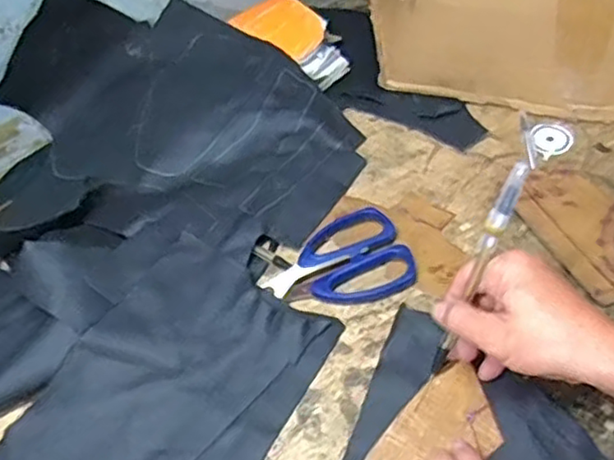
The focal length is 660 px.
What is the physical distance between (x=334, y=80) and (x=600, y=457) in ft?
1.385

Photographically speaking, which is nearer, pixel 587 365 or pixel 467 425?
pixel 587 365

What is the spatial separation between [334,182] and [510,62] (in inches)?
7.20

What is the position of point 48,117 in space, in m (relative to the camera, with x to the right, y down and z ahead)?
(-0.243, -0.108, 0.674)

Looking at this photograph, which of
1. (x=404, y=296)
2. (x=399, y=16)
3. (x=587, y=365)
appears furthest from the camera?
(x=399, y=16)

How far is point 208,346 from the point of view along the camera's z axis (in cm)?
47.2

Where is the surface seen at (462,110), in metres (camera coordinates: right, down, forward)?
(0.145, -0.111, 0.602)

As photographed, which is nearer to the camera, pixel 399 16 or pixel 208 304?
pixel 208 304

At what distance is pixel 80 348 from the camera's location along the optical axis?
48.1 centimetres

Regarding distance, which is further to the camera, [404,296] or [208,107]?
[208,107]

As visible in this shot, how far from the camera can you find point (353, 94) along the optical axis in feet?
2.128

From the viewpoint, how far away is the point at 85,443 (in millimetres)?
441

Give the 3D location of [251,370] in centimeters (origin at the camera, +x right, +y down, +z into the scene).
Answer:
(-3.6, 9.5, 45.7)

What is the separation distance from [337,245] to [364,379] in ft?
0.401

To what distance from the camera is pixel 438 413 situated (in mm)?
413

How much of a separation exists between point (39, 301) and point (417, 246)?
0.274 metres

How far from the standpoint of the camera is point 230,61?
649 millimetres

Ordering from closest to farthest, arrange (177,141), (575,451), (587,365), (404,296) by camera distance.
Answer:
(587,365)
(575,451)
(404,296)
(177,141)

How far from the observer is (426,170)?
0.568m

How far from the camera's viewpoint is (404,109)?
2.053 feet

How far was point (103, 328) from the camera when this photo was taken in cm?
48.6

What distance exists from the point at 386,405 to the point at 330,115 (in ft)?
0.950

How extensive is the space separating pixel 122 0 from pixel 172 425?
0.412m
